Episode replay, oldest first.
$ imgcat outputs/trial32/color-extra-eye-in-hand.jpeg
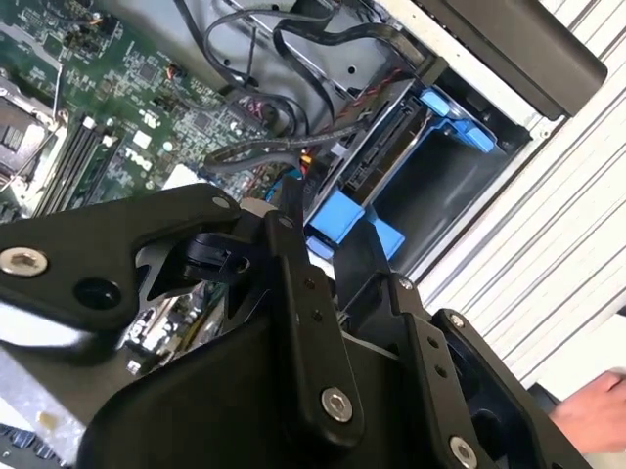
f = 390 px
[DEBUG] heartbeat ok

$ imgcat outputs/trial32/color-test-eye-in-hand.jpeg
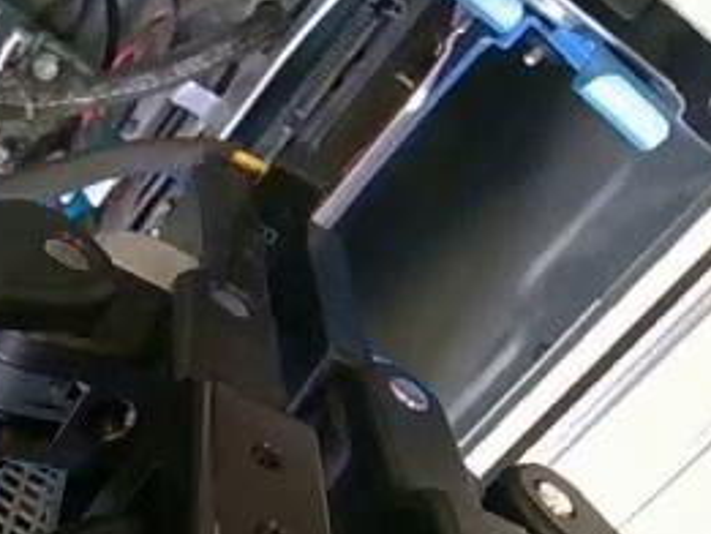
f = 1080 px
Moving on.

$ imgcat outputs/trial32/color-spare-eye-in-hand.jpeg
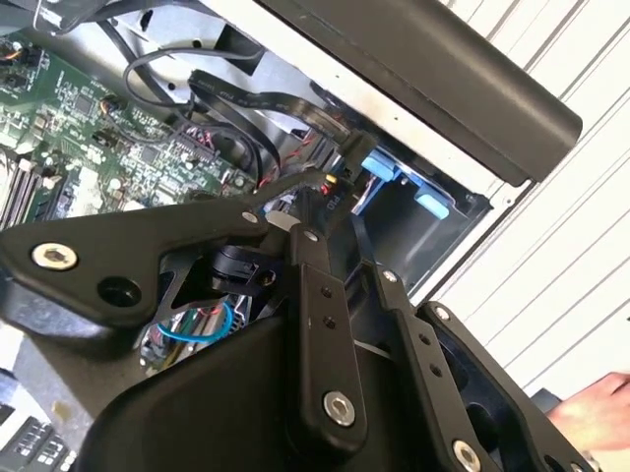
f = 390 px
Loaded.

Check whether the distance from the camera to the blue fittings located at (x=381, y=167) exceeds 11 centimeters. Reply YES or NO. YES.
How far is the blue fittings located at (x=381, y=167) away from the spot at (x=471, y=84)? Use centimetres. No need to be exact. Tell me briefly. About 5 centimeters apart.
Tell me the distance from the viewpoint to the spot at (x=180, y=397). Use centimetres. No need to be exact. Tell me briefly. Roughly 6 centimeters.
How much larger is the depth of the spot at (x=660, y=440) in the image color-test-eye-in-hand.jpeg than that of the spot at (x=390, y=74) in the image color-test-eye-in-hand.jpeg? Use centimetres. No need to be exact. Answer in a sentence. It's 20 centimeters farther away.
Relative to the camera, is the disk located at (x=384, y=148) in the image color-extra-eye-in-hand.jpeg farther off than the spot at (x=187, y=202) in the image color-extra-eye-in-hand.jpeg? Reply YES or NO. YES.
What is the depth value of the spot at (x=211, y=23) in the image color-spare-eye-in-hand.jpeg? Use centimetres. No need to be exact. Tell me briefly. 20 centimeters or so.
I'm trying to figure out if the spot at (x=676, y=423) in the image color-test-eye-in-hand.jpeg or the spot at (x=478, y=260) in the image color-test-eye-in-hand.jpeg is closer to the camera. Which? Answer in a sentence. That would be the spot at (x=478, y=260) in the image color-test-eye-in-hand.jpeg.
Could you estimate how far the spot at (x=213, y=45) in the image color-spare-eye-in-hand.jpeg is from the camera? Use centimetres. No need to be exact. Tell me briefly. Around 21 centimeters.
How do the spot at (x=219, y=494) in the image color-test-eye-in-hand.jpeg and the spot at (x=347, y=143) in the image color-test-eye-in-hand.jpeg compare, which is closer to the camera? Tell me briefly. The spot at (x=219, y=494) in the image color-test-eye-in-hand.jpeg, it seems.
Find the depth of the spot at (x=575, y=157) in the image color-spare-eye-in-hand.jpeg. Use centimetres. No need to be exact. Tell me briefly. Estimated at 32 centimeters.
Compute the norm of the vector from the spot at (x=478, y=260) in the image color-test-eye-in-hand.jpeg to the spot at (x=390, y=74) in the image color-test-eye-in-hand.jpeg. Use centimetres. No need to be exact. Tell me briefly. About 7 centimeters apart.
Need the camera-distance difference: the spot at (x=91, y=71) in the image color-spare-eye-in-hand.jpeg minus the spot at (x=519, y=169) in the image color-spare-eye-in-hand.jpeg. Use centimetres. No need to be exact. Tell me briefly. Looks like 14 centimeters.
